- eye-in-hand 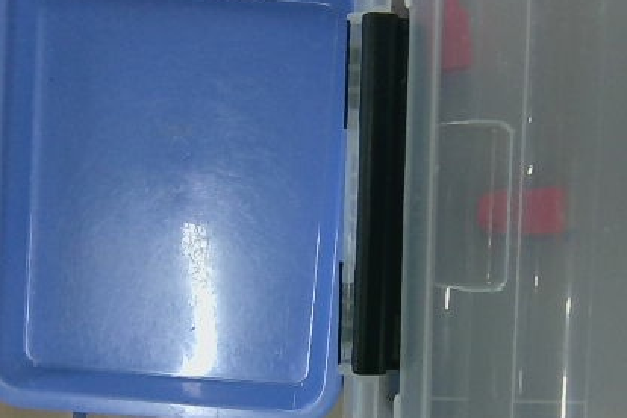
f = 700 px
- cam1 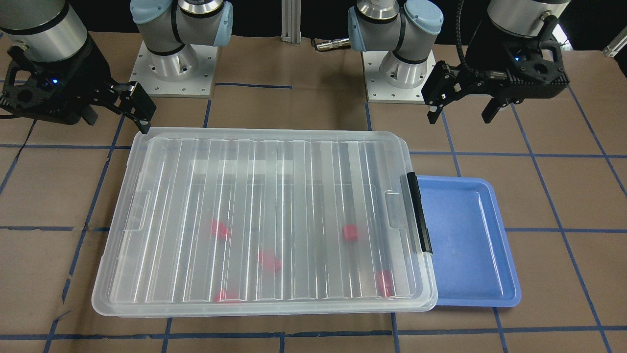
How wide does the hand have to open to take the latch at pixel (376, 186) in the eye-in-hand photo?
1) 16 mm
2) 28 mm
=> 2)
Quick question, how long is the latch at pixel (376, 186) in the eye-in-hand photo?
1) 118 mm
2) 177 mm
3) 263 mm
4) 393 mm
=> 2)
